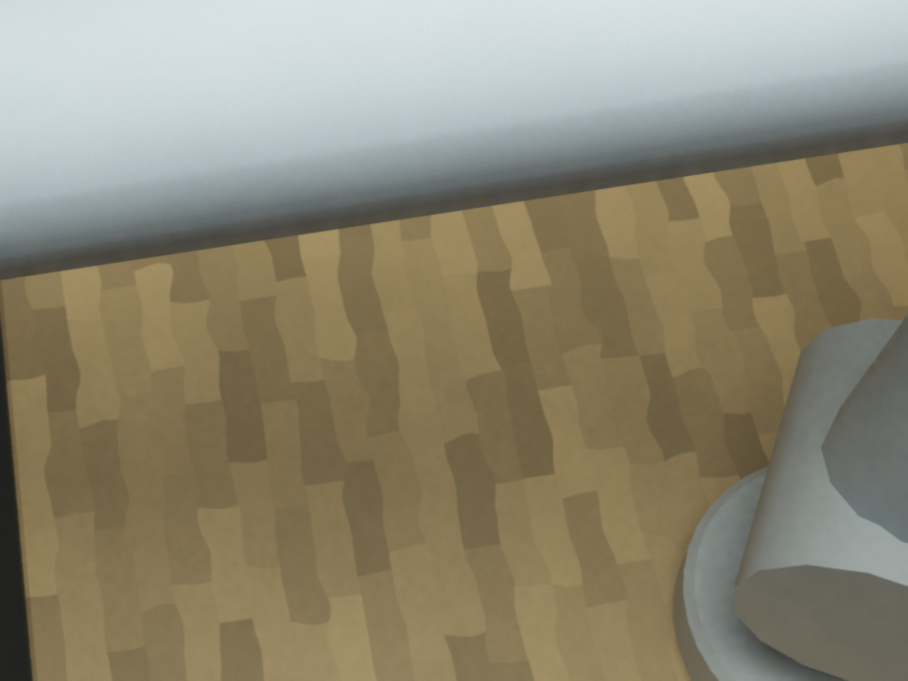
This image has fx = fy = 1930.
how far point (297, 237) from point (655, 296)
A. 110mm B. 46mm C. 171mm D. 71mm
C
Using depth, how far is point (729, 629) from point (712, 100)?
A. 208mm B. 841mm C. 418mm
C
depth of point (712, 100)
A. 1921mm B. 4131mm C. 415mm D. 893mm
C
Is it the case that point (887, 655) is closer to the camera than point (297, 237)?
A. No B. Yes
B
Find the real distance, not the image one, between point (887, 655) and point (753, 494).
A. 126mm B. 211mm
A
